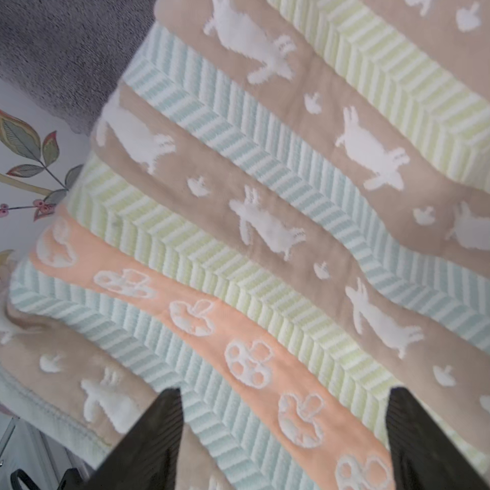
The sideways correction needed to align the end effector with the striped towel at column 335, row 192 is 1.0in right.
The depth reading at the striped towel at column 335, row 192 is 6.7in.
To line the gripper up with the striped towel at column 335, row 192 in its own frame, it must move 0.9in up.
